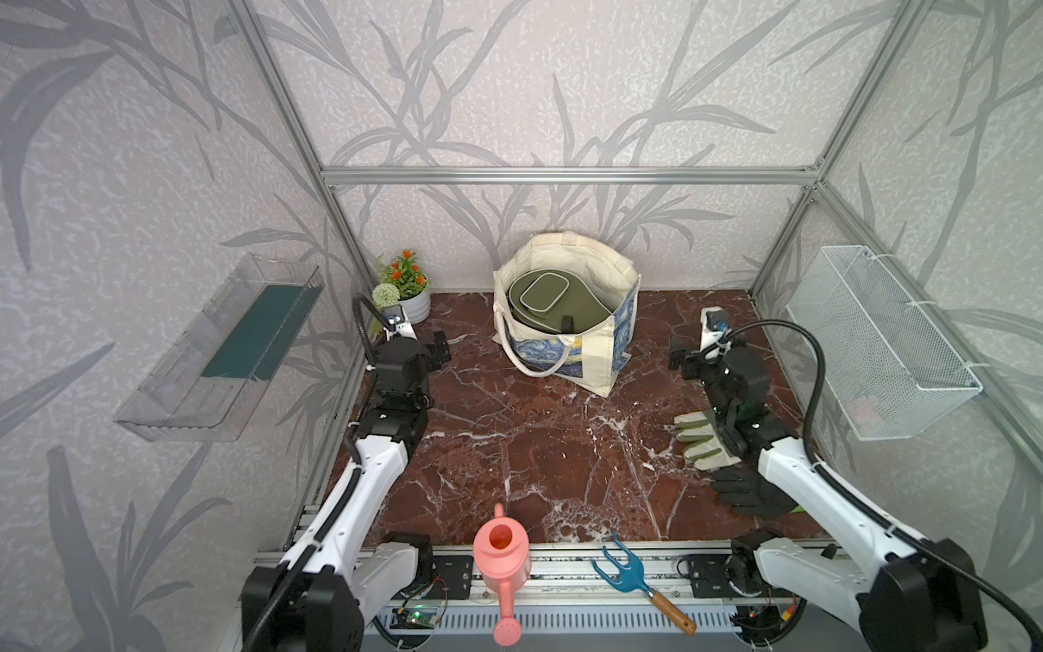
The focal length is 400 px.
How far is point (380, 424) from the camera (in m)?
0.571
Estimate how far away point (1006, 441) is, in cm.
56.5
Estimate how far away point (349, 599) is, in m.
0.410
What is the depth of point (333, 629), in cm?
38.2
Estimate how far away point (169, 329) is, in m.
0.605
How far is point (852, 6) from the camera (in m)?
0.735
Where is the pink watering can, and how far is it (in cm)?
(502, 559), 66.9 cm
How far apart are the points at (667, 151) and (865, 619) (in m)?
0.896
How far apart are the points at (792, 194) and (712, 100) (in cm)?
35.3
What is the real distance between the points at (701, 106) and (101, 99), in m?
0.987
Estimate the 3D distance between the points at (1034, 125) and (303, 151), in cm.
127.8
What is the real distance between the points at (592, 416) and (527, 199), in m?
0.576
